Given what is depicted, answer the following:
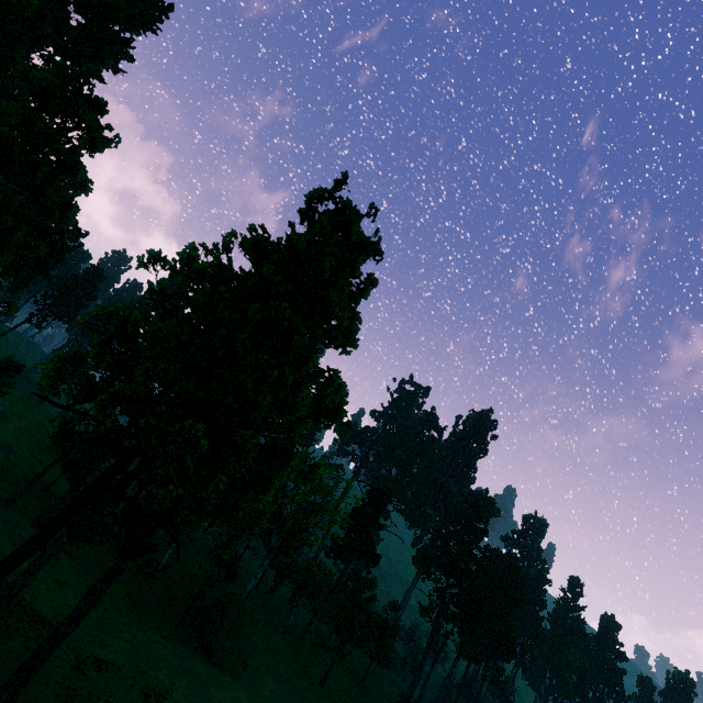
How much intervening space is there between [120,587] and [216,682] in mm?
14384

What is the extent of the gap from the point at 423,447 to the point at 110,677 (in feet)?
203

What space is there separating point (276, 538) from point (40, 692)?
1135 inches

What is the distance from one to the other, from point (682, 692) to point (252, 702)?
105 meters

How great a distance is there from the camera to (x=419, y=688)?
7000cm

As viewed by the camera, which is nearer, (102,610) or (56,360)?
(56,360)

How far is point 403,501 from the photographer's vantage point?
76000 millimetres

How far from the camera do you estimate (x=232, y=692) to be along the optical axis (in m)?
33.8

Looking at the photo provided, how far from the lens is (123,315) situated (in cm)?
1116

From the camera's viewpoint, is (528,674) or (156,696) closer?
(156,696)

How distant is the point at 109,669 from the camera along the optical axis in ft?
85.3

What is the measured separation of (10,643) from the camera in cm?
2223

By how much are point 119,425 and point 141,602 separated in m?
19.3

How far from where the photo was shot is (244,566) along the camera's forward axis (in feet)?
226

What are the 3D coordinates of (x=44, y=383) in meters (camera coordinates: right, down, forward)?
(-8.57, 0.90, 9.81)

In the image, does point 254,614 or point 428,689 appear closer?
point 254,614

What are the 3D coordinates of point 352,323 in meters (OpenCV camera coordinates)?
(0.03, -1.35, 16.95)

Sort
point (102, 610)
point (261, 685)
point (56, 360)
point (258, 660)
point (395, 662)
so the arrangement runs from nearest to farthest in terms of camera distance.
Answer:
1. point (56, 360)
2. point (102, 610)
3. point (261, 685)
4. point (258, 660)
5. point (395, 662)

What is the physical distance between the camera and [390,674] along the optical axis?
6353cm

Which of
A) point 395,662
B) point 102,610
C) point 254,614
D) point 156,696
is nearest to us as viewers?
point 156,696

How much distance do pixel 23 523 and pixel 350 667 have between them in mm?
49304

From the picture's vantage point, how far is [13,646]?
22.2 meters

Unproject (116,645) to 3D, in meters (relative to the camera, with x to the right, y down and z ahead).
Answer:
(-19.63, 24.59, 29.42)
